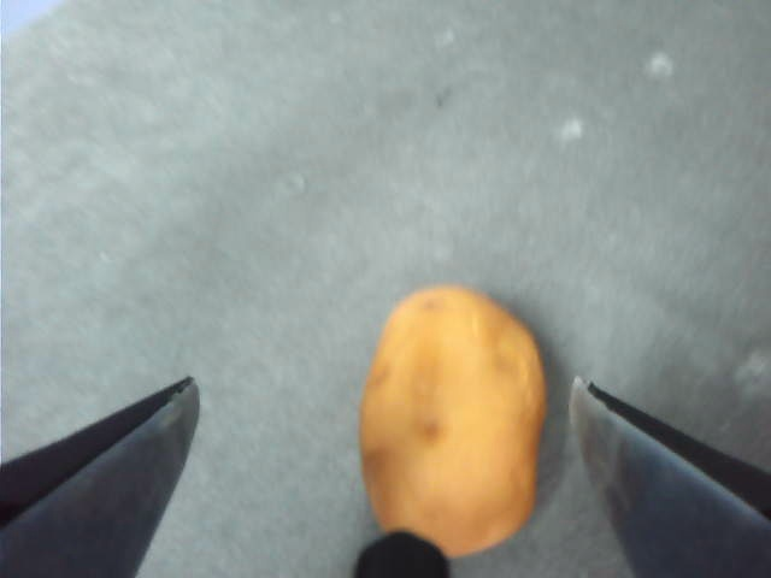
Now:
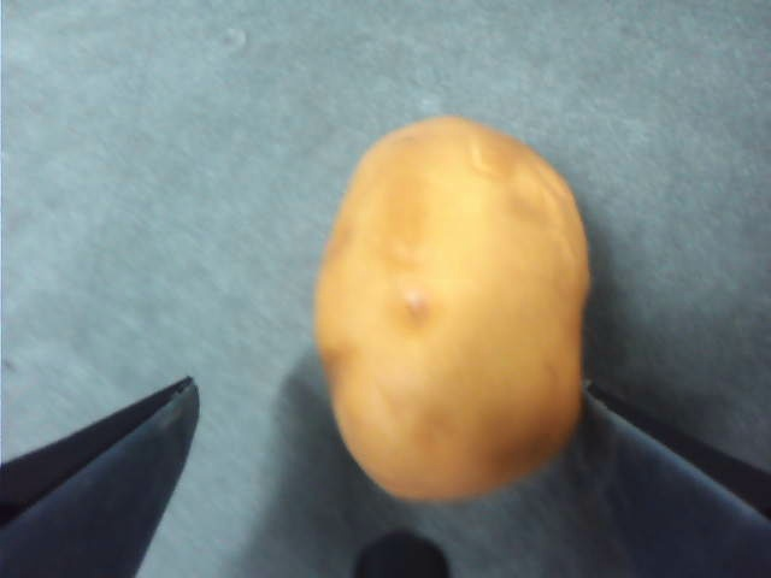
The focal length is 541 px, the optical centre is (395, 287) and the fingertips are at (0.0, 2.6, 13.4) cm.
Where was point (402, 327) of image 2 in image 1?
[421, 440]
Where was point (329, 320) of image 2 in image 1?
[372, 429]
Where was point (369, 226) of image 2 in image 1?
[402, 369]
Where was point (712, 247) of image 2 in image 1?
[638, 386]
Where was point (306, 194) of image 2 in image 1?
[345, 313]
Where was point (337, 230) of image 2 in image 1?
[378, 366]
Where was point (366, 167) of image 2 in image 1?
[400, 323]
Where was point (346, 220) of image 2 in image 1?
[386, 362]
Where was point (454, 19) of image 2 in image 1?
[465, 190]
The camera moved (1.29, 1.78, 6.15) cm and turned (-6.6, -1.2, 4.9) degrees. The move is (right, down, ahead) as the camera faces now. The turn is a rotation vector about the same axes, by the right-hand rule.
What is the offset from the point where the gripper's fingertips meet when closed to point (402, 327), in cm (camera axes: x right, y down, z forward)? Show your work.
Same point in image 1: (421, 440)
Lens distortion: small
Without the rotation = (421, 440) rotated by (6.6, 1.2, -4.9) degrees = (442, 372)
Disparity in y = 372 - 327 = 45 px
Pixels from centre = 372 - 287 = 85 px
Depth = (focal length * move down - pixels from centre * move ahead) / disparity = (541 * 1.78 - 85 * 6.15) / 45 = (962.98 - 522.75) / 45 = 440.23 / 45 = 9.8 cm
Right of the camera = (x - centre x) * depth / focal length = (402 - 395) * 9.8 / 541 = 0.1 cm
Down from the camera = (y - centre y) * depth / focal length = (327 - 287) * 9.8 / 541 = 0.7 cm
From the fingertips = (right, down, depth) - fingertips = (0.1, 0.7, 9.8) - (0.0, 2.6, 13.4) = (0.1, -1.9, -3.6) cm
Is that point where the fingertips would close? no
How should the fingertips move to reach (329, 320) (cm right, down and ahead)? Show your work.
Same point in image 1: (372, 429)
Lens distortion: small
Without the rotation = (372, 429) rotated by (6.6, 1.2, -4.9) degrees = (393, 365)
Disparity in x = 393 - 329 = 64 px
Pixels from centre = 393 - 395 = -2 px
Depth = (focal length * move right - pixels from centre * move ahead) / disparity = (541 * 1.29 - (-2) * 6.15) / 64 = (697.89 - (-12.3)) / 64 = 710.19 / 64 = 11.1 cm
Right of the camera = (x - centre x) * depth / focal length = (329 - 395) * 11.1 / 541 = -1.4 cm
Down from the camera = (y - centre y) * depth / focal length = (320 - 287) * 11.1 / 541 = 0.7 cm
From the fingertips = (right, down, depth) - fingertips = (-1.4, 0.7, 11.1) - (0.0, 2.6, 13.4) = (-1.4, -1.9, -2.3) cm
Is that point where the fingertips would close? no
